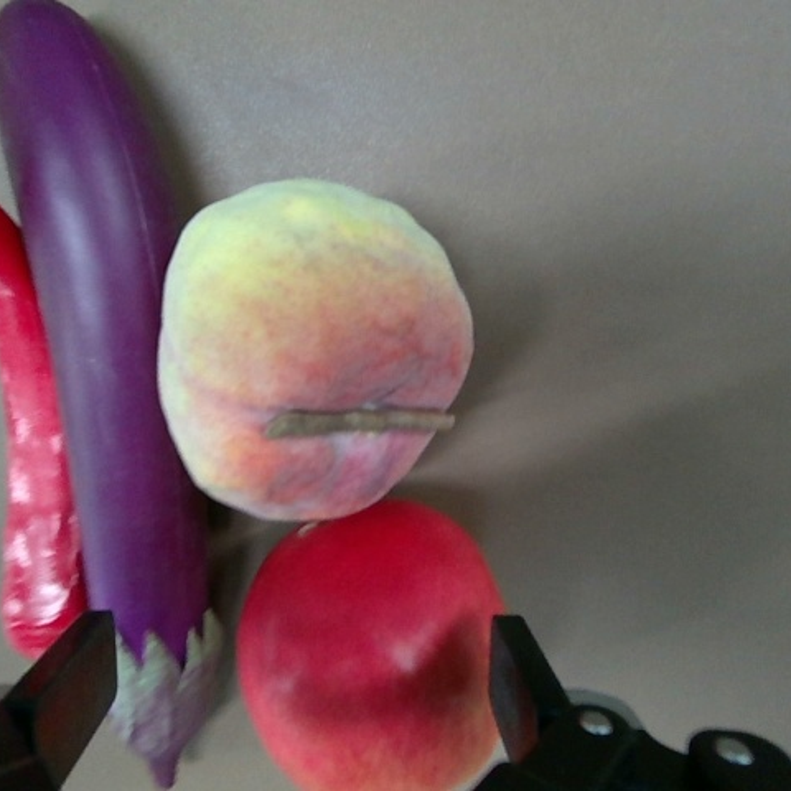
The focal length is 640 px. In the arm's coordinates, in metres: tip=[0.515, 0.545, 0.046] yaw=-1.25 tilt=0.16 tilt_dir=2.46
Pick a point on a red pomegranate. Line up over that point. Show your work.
Red pomegranate: at (371, 651)
Going straight down, the gripper lands at: (308, 630)
Gap right in the image ≈ 0.017 m
Gap up in the image ≈ 0.005 m, ignoring height (the point only appears below the landing spot because of the viewpoint)
Image right, in the arm's axes = (cos(yaw), sin(yaw)) = (cos(-1.25), sin(-1.25)) = (0.315, -0.949)
Image up, in the arm's axes = (-sin(yaw), cos(yaw)) = (0.949, 0.315)
Move = gap right * image right + gap up * image up = 0.017 * (0.315, -0.949) + 0.005 * (0.949, 0.315) = (0.010, -0.015) m
Target = tip + move = (0.515, 0.545) + (0.010, -0.015) = (0.525, 0.530) m
Length of the move = sqrt(0.010^2 + (-0.015)^2) = 0.018 m
Already lined up (within 0.02 m)? 0.018 < 0.02, so yes
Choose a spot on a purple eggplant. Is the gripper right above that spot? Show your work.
Purple eggplant: at (101, 363)
Going straight down, the gripper lands at: (308, 630)
Gap right in the image ≈ -0.054 m
Gap up in the image ≈ 0.068 m
Image right, in the arm's axes = (cos(yaw), sin(yaw)) = (cos(-1.25), sin(-1.25)) = (0.315, -0.949)
Image up, in the arm's axes = (-sin(yaw), cos(yaw)) = (0.949, 0.315)
Move = gap right * image right + gap up * image up = -0.054 * (0.315, -0.949) + 0.068 * (0.949, 0.315) = (0.048, 0.073) m
Target = tip + move = (0.515, 0.545) + (0.048, 0.073) = (0.563, 0.618) m
Length of the move = sqrt(0.048^2 + 0.073^2) = 0.087 m
Lined up (within 0.02 m)? 0.087 >= 0.02, so no
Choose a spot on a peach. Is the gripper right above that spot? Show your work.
Peach: at (313, 346)
Going straight down, the gripper lands at: (308, 630)
Gap right in the image ≈ 0.008 m
Gap up in the image ≈ 0.077 m
Image right, in the arm's axes = (cos(yaw), sin(yaw)) = (cos(-1.25), sin(-1.25)) = (0.315, -0.949)
Image up, in the arm's axes = (-sin(yaw), cos(yaw)) = (0.949, 0.315)
Move = gap right * image right + gap up * image up = 0.008 * (0.315, -0.949) + 0.077 * (0.949, 0.315) = (0.076, 0.017) m
Target = tip + move = (0.515, 0.545) + (0.076, 0.017) = (0.591, 0.562) m
Length of the move = sqrt(0.076^2 + 0.017^2) = 0.078 m
Lined up (within 0.02 m)? 0.078 >= 0.02, so no
